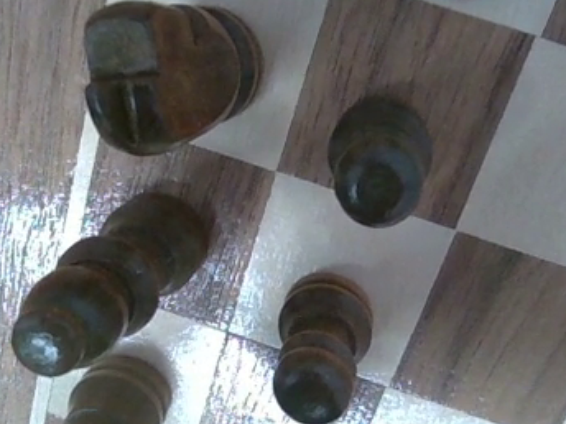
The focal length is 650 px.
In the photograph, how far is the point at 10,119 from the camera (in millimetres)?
108

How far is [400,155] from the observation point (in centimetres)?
7.6

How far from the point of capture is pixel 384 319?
108mm

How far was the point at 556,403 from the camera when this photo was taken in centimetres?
10.7

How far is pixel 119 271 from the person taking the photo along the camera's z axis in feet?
0.27

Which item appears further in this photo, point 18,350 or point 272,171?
point 272,171

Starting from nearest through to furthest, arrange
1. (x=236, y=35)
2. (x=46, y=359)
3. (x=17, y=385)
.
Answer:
1. (x=46, y=359)
2. (x=236, y=35)
3. (x=17, y=385)

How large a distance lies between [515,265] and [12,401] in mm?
98

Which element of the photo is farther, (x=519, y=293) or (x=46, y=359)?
(x=519, y=293)

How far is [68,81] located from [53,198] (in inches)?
0.80

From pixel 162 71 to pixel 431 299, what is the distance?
61 mm

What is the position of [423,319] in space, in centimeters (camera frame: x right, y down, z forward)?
(2.3, 1.8, 10.7)

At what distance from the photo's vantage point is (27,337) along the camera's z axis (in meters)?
0.07

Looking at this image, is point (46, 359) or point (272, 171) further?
point (272, 171)

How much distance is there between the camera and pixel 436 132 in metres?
0.10

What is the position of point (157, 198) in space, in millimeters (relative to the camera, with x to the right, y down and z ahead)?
(-21, -2, 106)

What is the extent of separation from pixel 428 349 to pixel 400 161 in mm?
45

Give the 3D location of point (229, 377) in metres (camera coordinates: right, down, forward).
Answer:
(-0.010, 0.030, 0.115)

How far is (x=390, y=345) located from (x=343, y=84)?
0.145ft

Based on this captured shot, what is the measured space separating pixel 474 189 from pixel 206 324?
0.05m

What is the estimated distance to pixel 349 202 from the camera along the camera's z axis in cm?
7.7

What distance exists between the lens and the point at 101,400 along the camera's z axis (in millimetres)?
108

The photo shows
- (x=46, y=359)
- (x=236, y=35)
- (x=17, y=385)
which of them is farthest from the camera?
(x=17, y=385)
